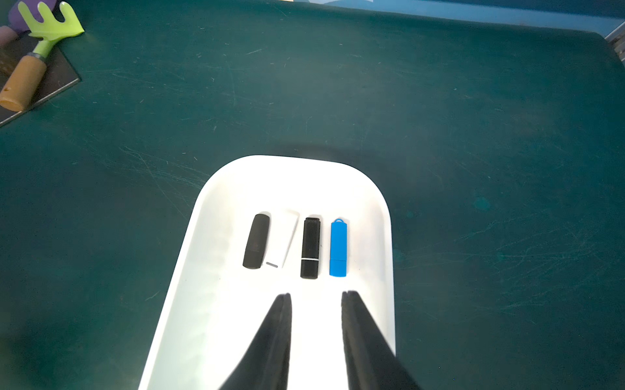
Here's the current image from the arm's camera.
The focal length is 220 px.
Query: So is the white storage box at column 219, row 303 left of the fingers, or right of them?
Result: left
Query: What is the projected distance from the fingertips to the white storage box at column 219, row 303 along the approach direction (cm)? A rough figure will do. Don't use digits.
Result: eight centimetres
